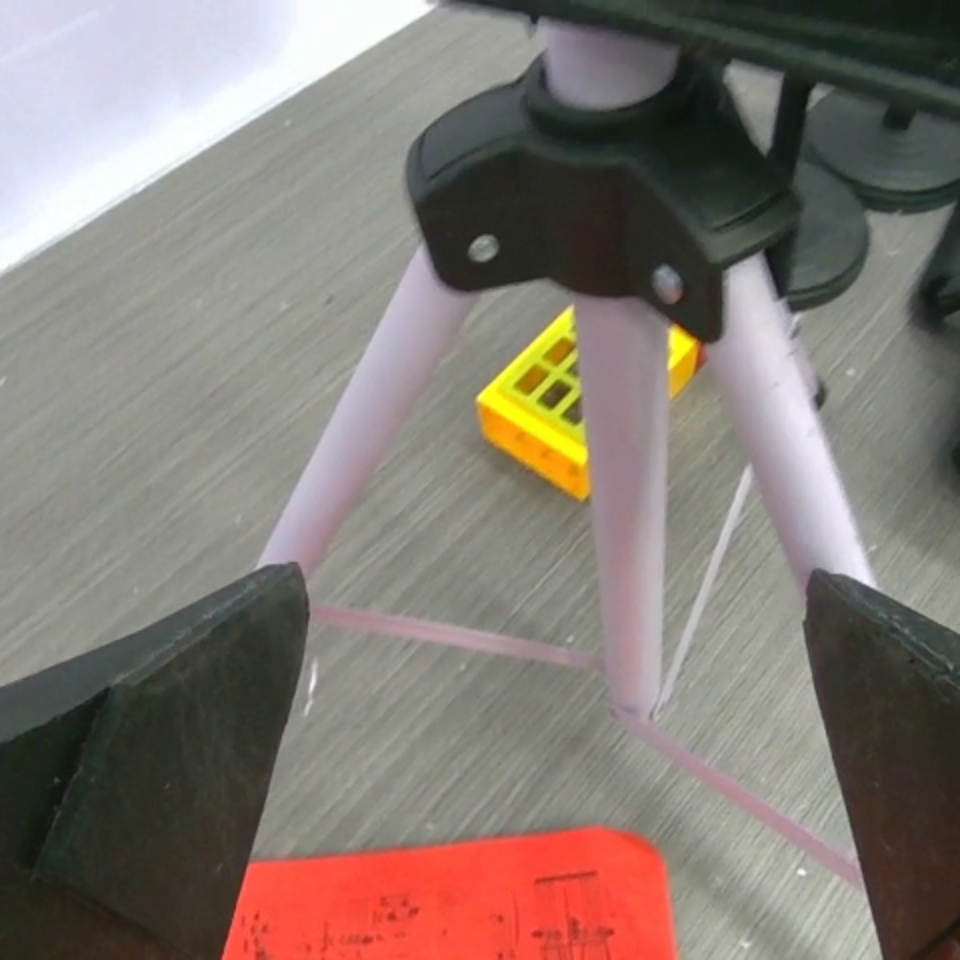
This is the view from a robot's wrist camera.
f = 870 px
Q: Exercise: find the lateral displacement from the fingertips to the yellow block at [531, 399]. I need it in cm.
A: left: 1.4
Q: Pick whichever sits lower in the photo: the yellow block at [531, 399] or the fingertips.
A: the fingertips
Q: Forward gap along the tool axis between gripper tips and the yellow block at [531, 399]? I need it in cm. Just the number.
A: 21.0
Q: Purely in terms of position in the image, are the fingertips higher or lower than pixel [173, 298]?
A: lower
